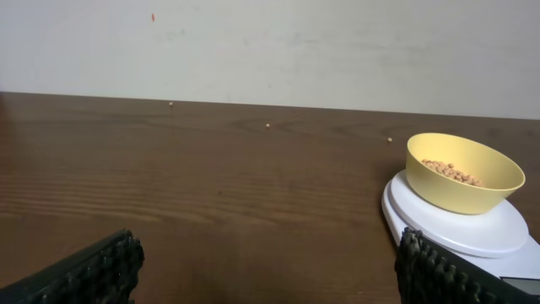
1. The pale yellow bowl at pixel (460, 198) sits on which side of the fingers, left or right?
Right.
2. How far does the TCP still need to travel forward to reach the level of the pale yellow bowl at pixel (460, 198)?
16.2 centimeters.
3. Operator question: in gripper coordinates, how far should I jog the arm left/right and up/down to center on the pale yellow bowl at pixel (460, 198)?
Right by 19.6 centimeters / down by 9.4 centimeters.
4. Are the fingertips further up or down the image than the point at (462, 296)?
Up.
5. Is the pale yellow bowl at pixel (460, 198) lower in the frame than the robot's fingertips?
No.
